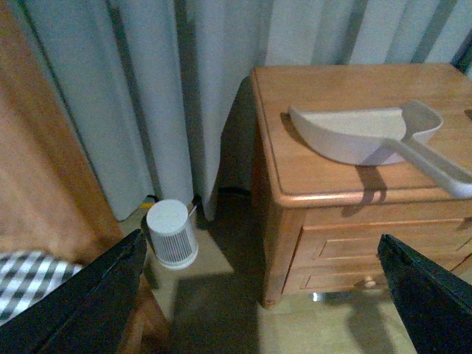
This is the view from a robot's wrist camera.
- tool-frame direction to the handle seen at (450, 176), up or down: down
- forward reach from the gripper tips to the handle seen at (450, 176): 0.202 m
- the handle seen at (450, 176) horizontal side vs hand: right
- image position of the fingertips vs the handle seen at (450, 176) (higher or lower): lower
